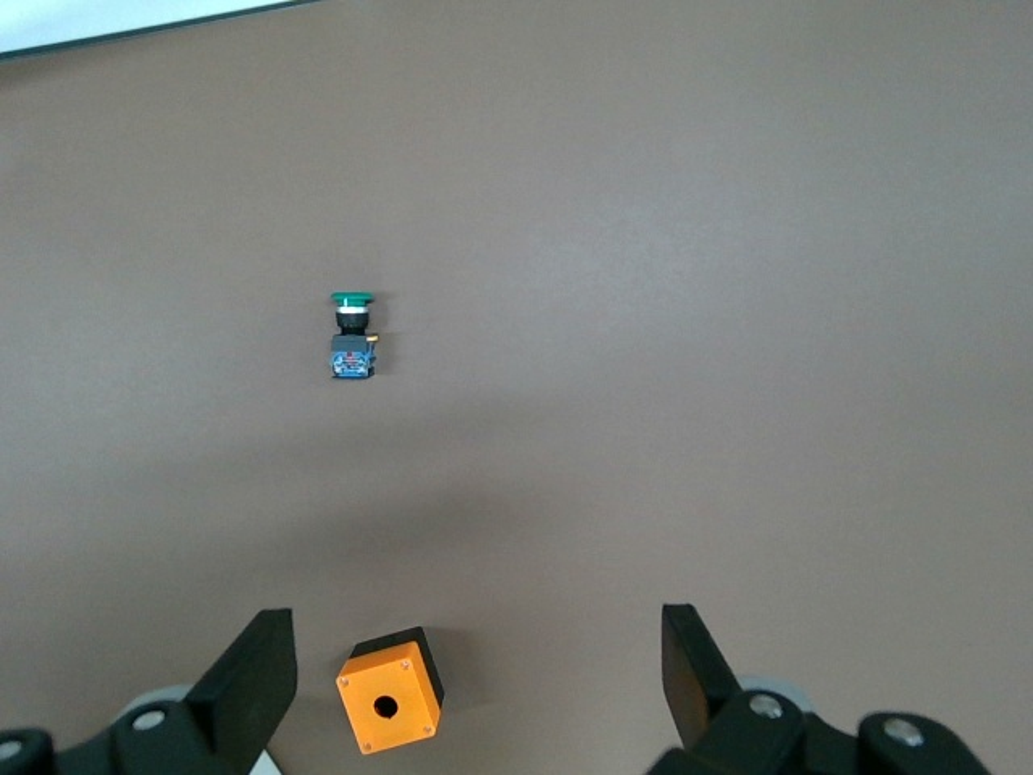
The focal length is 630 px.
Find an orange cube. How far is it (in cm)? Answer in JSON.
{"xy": [391, 691], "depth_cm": 57.0}
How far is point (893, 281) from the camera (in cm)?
57.6
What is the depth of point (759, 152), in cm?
56.8
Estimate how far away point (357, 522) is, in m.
0.615
